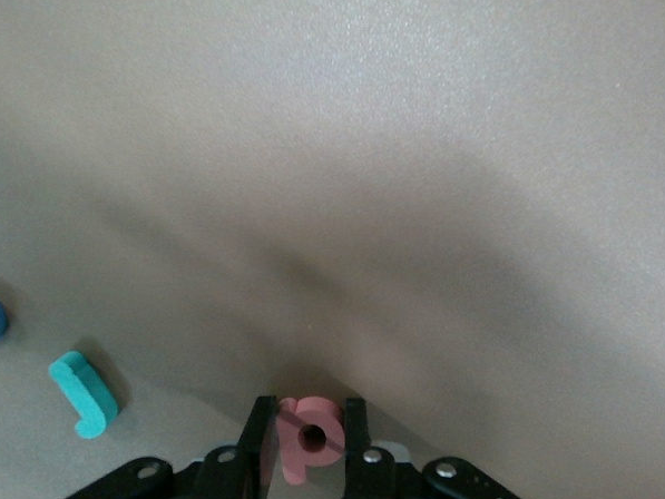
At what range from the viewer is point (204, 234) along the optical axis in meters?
0.143

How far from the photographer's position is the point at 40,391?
0.166 metres

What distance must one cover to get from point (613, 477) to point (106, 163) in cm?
20.6

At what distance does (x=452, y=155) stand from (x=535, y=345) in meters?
0.069

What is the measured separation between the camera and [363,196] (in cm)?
13.5

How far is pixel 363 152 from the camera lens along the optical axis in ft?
0.430

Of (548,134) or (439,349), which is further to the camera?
(439,349)

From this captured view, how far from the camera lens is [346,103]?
128mm

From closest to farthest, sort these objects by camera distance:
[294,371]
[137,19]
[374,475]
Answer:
1. [374,475]
2. [137,19]
3. [294,371]

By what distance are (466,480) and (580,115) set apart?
0.341 feet

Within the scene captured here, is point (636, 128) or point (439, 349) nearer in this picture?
point (636, 128)

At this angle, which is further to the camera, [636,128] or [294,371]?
[294,371]

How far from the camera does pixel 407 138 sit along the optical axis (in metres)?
0.129

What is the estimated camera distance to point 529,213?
0.131 m

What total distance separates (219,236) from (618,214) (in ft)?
0.407

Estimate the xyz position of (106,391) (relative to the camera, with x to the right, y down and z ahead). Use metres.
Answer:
(-0.086, 0.054, 0.163)

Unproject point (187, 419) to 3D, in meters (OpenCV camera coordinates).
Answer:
(-0.055, 0.065, 0.163)

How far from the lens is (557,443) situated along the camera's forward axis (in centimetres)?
15.0

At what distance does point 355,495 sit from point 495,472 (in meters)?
0.088

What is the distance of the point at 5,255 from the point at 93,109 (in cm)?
6.4

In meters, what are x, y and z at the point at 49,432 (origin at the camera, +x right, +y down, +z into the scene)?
(-0.114, 0.074, 0.171)

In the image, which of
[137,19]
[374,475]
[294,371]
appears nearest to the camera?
[374,475]

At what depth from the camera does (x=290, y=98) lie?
0.424 ft
